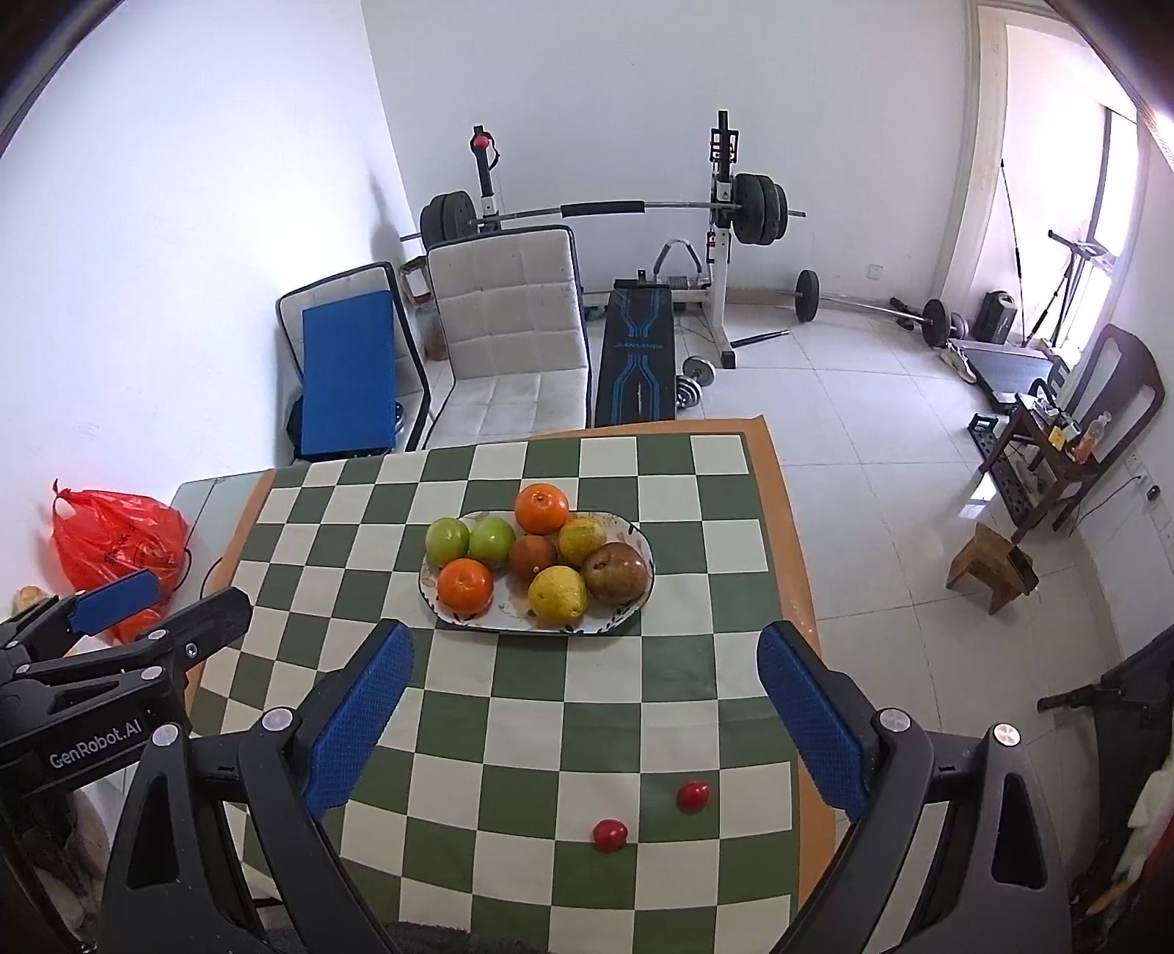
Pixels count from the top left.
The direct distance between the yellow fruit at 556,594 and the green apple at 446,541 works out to 15.0 cm.
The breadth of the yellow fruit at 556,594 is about 5.8 cm.
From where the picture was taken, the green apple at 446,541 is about 49.9 cm away.
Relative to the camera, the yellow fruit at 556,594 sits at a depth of 44.0 cm.
